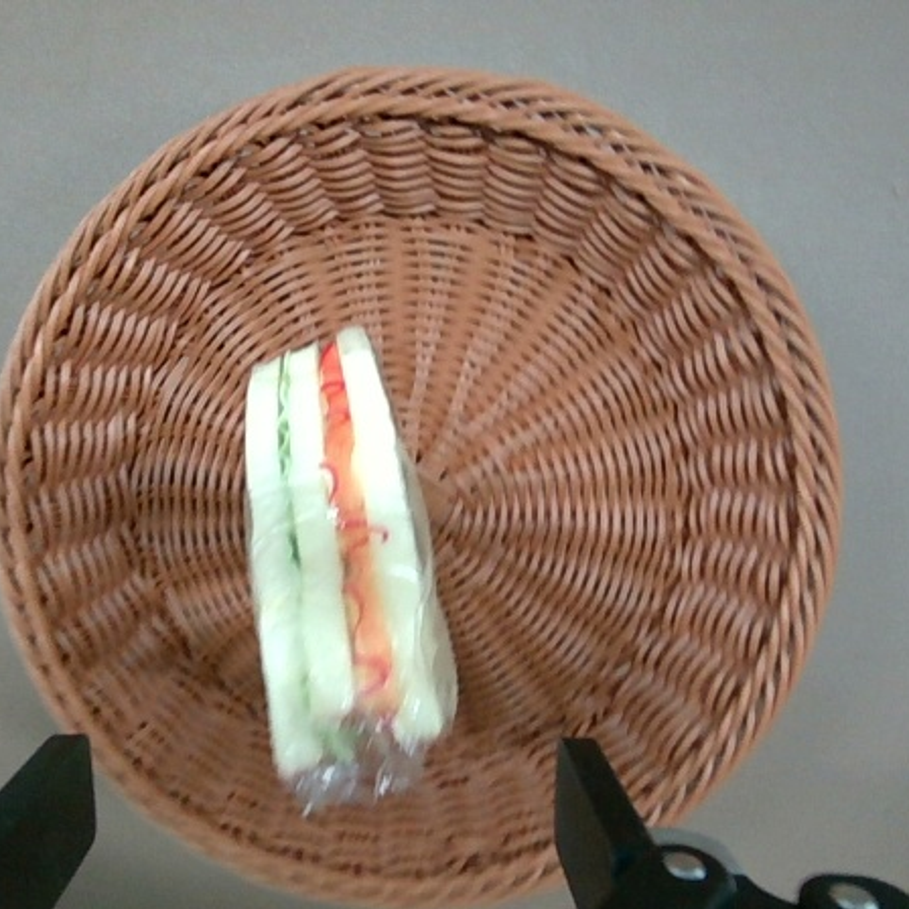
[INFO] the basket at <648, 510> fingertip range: 19cm
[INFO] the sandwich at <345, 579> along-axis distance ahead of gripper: 6cm
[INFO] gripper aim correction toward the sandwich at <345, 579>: right by 0cm and up by 2cm
